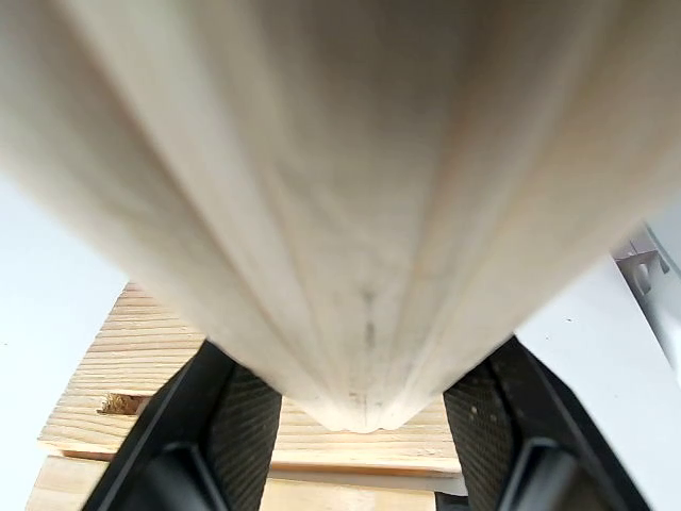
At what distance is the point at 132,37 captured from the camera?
34 millimetres

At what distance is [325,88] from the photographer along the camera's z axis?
0.113 feet

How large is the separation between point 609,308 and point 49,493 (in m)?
0.349

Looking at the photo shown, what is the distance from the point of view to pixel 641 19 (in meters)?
0.032

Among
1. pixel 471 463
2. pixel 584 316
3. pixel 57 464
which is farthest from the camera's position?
pixel 584 316

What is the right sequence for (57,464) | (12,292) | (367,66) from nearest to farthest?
(367,66)
(57,464)
(12,292)

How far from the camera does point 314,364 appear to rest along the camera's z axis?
0.064 metres

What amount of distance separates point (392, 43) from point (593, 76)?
0.074 ft

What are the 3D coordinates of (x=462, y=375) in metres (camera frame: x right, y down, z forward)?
(0.024, 0.022, 0.071)

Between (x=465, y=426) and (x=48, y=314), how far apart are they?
0.331 m

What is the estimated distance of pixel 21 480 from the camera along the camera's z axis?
18.7cm

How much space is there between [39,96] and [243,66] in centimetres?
2.6

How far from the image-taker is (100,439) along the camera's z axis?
172 mm

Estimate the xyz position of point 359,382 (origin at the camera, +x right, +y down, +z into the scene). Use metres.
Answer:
(0.002, 0.023, 0.068)

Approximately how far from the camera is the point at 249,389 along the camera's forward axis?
6.7 cm

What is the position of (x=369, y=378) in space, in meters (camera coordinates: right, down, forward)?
(0.004, 0.021, 0.067)

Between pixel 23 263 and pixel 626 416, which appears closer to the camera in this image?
pixel 626 416

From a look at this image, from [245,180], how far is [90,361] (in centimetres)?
22.7

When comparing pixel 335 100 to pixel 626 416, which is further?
pixel 626 416

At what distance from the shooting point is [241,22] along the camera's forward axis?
0.032 metres

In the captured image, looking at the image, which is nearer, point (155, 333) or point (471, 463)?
point (471, 463)

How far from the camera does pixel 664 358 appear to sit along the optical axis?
19.7 cm

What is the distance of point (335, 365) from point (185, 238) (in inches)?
1.40
